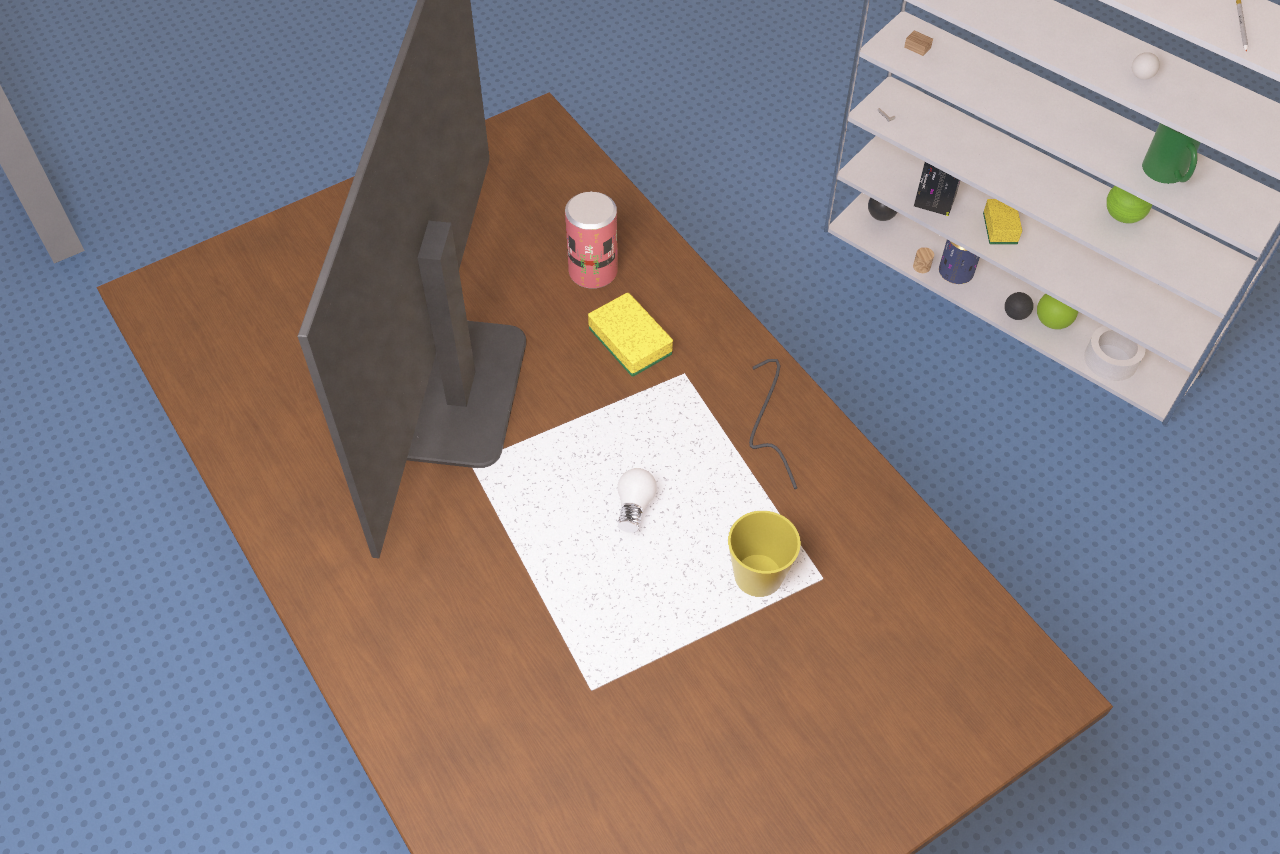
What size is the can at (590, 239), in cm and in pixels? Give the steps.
Real span: about 13.0 cm
Opposite edges: (590, 192), (592, 288)
Span in pixels = sqrt((592 - 590)^2 + (288 - 192)^2) = 96 px
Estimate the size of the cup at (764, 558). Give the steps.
Real span: about 9.6 cm
Opposite edges: (764, 510), (764, 596)
Span in pixels = 596 - 510 = 86 px
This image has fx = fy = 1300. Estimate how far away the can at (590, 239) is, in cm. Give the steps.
Depth = focal length * real span / span in pixels = 1300 * 13.0 / 96 = 176.0 cm
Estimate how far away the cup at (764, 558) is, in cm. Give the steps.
Depth = focal length * real span / span in pixels = 1300 * 9.6 / 86 = 145.1 cm
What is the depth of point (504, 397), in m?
1.624
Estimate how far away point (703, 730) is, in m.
1.390
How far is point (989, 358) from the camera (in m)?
2.611
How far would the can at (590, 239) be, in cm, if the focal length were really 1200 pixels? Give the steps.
Depth = focal length * real span / span in pixels = 1200 * 13.0 / 96 = 162.5 cm
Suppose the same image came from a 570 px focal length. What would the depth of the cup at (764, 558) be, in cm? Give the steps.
Depth = focal length * real span / span in pixels = 570 * 9.6 / 86 = 63.6 cm
